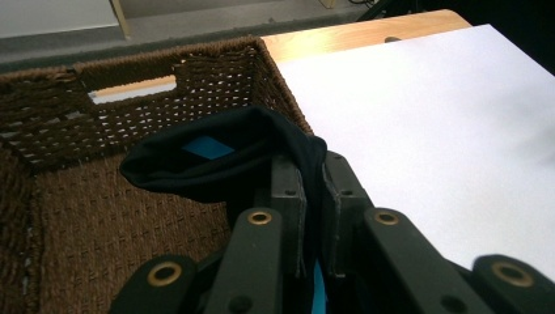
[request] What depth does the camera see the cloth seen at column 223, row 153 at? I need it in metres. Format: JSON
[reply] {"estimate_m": 0.128}
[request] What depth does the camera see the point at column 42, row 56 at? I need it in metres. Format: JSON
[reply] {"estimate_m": 1.204}
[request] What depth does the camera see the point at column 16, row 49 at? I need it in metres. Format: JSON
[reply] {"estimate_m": 1.179}
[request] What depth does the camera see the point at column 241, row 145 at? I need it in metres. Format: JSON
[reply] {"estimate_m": 0.125}
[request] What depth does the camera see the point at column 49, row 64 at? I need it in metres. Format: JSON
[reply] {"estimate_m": 1.188}
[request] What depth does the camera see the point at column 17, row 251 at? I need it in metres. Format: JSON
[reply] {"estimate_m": 0.243}
